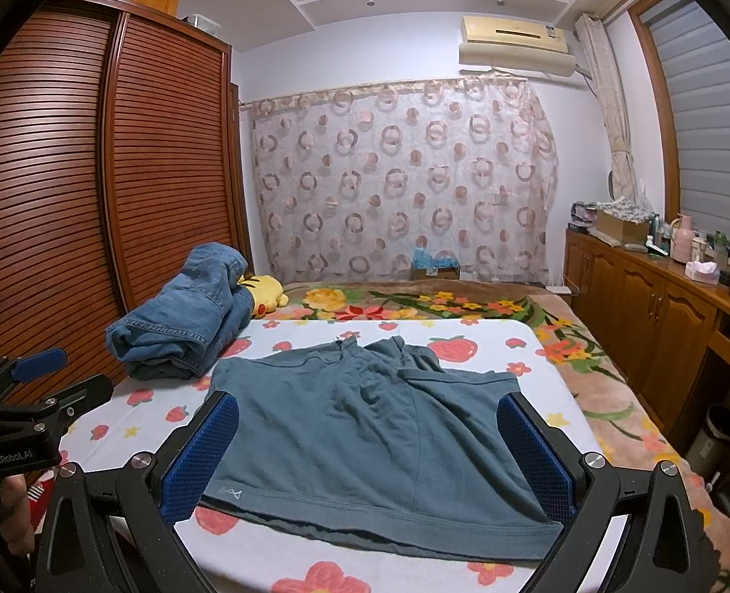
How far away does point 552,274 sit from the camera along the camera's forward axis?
2000 millimetres

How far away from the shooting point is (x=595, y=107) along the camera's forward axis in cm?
153.9

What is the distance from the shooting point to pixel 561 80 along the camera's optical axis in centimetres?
154.8

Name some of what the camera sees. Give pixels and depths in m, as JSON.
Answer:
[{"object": "shorts", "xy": [370, 440], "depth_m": 0.274}]

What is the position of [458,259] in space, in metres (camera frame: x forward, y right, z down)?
(2.133, 0.656, -0.263)

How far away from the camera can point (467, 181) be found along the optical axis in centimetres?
197.2

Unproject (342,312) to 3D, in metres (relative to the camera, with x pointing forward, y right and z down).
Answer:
(1.298, -0.092, 0.066)

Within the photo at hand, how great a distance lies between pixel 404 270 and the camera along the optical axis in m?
2.239

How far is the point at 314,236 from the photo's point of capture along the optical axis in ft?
7.479

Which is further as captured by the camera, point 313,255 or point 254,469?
point 313,255

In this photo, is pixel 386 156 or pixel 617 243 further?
pixel 386 156

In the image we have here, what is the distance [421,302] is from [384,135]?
4.282ft

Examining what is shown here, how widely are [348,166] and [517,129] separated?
1.232 meters

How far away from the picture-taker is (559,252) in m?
1.951

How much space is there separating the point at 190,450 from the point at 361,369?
1.041ft

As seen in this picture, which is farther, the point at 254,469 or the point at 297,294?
the point at 297,294

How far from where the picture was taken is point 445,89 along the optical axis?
1.784m

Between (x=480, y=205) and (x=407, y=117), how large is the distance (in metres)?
0.796
